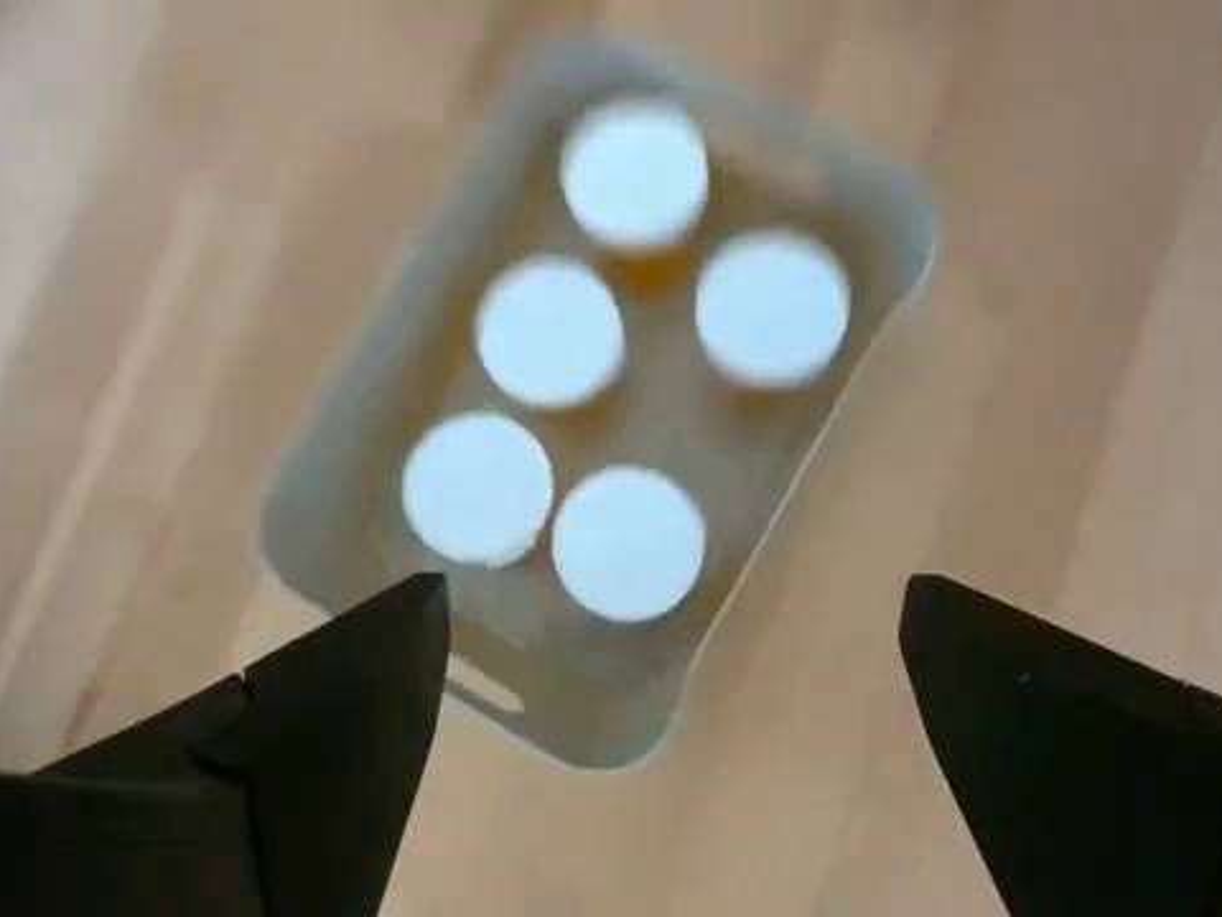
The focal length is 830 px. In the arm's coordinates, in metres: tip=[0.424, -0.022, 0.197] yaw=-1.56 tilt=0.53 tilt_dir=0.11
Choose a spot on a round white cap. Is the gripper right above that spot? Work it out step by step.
Round white cap: at (477, 480)
Where the gripper would land: (638, 613)
Error right in the picture ≈ -0.047 m
Error up in the picture ≈ 0.040 m
Picture right, in the arm's axes = (cos(yaw), sin(yaw)) = (cos(-1.56), sin(-1.56)) = (0.011, -1.000)
Picture up, in the arm's axes = (-sin(yaw), cos(yaw)) = (1.000, 0.011)
Move = error right * picture right + error up * picture up = -0.047 * (0.011, -1.000) + 0.040 * (1.000, 0.011) = (0.039, 0.047) m
Target = tip + move = (0.424, -0.022) + (0.039, 0.047) = (0.463, 0.025) m
Distance to move = sqrt(0.039^2 + 0.047^2) = 0.061 m
Lined up (within 0.02 m)? 0.061 >= 0.02, so no
